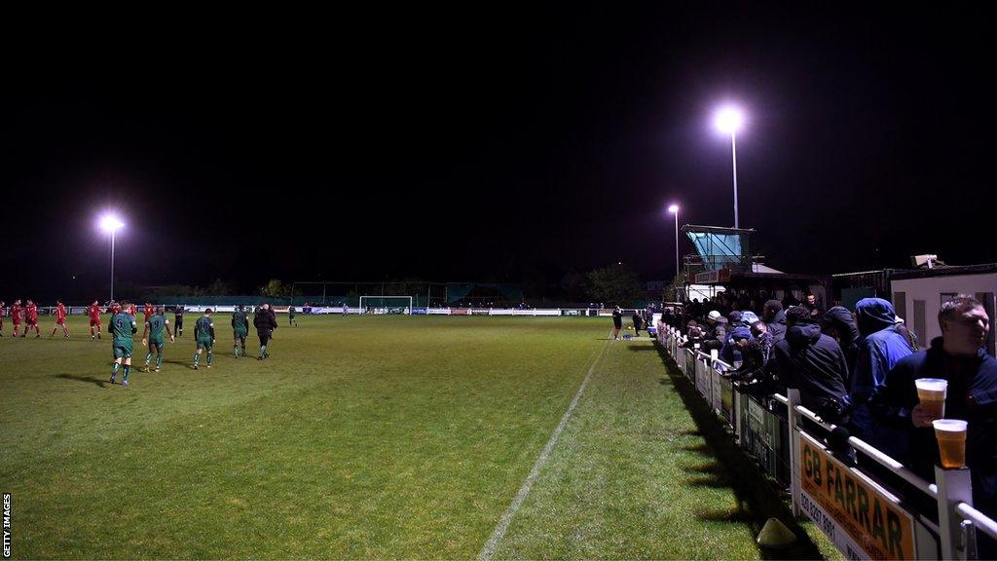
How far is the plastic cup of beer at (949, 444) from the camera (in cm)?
233.0
